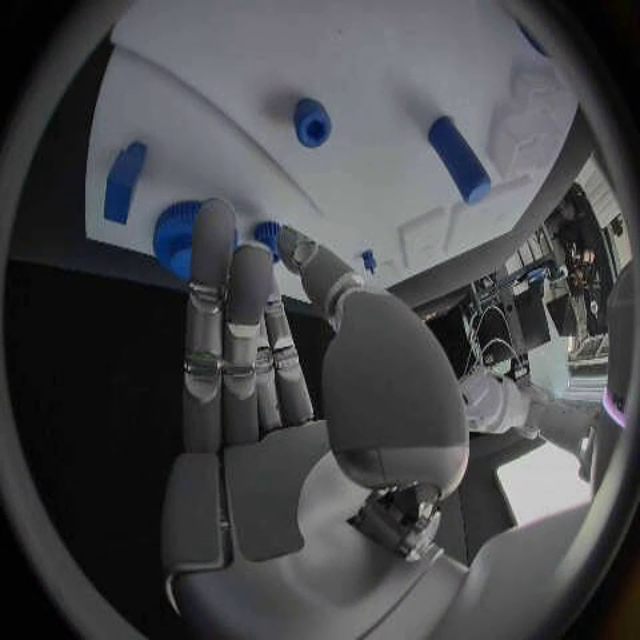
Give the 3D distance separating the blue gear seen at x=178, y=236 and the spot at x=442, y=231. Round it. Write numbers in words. Twenty-five centimetres
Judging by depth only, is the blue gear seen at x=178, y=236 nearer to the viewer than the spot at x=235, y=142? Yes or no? No
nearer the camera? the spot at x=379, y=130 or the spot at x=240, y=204 The spot at x=379, y=130
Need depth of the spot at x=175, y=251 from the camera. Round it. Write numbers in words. Nine centimetres
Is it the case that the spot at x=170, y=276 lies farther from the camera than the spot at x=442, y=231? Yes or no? No
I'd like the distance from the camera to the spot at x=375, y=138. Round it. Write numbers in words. Seven centimetres
